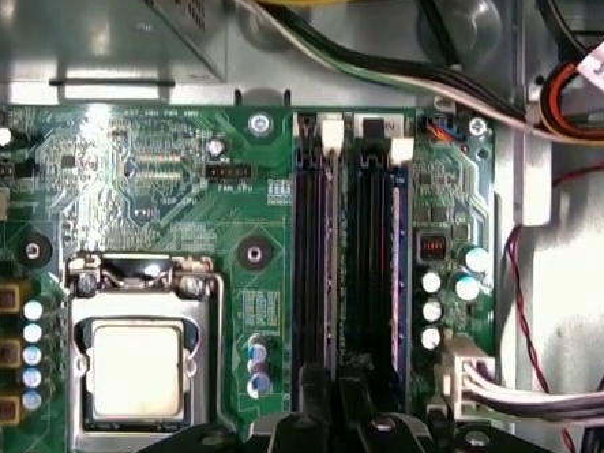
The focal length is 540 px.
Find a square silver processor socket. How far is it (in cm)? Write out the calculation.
Location: (134, 380)
Opposite edges: (135, 321), (135, 420)
Apparent span = 420 - 321 = 99 px
True span ≈ 3.3 cm
Depth = focal length · true span / apparent span = 540 · 3.3 / 99 = 18.0 cm
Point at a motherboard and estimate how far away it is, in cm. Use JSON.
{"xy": [101, 277], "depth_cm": 17.8}
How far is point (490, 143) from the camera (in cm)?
18.2
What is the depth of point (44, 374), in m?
0.178
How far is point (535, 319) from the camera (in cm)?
19.5
